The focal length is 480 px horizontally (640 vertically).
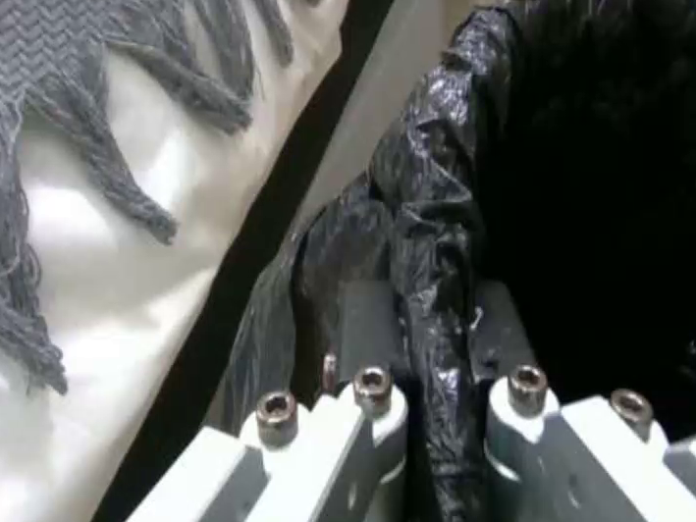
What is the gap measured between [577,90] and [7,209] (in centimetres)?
24.8

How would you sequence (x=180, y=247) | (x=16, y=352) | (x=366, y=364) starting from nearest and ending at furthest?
(x=366, y=364)
(x=16, y=352)
(x=180, y=247)

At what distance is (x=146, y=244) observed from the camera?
29.1cm

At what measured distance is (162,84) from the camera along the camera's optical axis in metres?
0.309

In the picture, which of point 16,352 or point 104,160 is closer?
point 16,352

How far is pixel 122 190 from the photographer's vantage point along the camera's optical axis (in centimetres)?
27.6

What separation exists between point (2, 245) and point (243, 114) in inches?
6.40

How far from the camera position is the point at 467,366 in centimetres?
9.7

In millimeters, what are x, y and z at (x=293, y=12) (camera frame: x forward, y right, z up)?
(437, -49, 168)

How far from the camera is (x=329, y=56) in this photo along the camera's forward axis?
53.7 cm

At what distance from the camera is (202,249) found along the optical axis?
33.3 cm

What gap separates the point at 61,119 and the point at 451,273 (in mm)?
234

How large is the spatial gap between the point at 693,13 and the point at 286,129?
33.6cm

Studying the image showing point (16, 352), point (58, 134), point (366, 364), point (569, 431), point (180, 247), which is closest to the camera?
point (569, 431)

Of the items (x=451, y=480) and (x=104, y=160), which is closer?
(x=451, y=480)

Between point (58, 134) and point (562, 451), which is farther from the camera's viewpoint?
point (58, 134)

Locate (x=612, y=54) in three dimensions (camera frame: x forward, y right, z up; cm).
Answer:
(15.2, 8.7, 5.1)

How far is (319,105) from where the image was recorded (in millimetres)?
588

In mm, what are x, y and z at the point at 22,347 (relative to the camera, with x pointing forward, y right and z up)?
(222, -147, -30)

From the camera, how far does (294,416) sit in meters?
0.088

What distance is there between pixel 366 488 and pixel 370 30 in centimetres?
71.0

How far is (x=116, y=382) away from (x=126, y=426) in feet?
0.075

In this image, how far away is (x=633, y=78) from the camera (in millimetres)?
159
